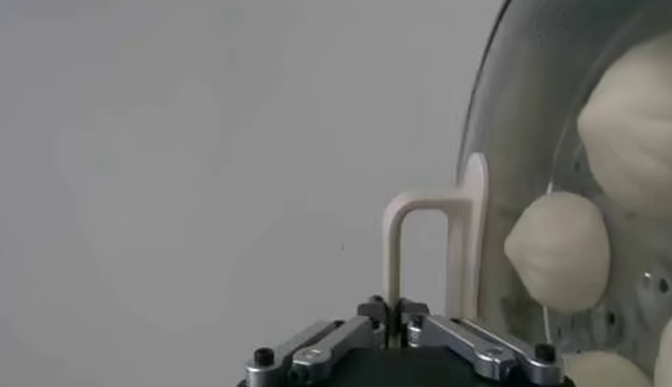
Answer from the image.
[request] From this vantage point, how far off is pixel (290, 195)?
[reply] 513 mm
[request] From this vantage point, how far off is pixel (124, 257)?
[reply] 547 mm
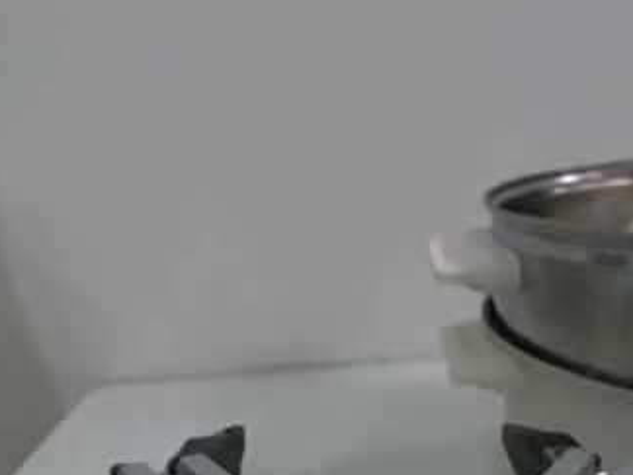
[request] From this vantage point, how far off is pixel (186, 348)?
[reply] 720 mm
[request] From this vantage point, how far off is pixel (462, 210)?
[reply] 674 mm
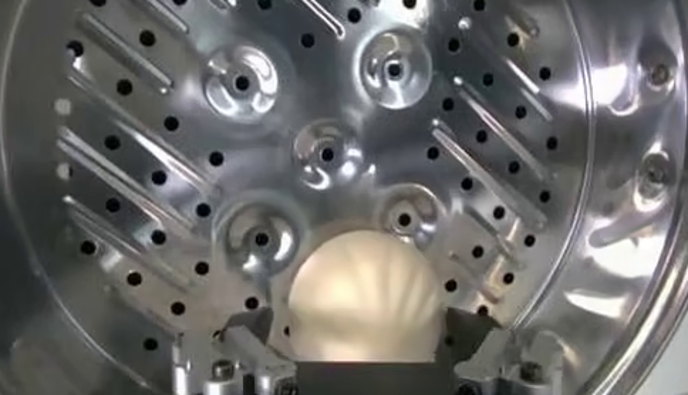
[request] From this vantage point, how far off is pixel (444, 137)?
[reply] 232 mm
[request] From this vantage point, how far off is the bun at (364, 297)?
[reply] 219 mm
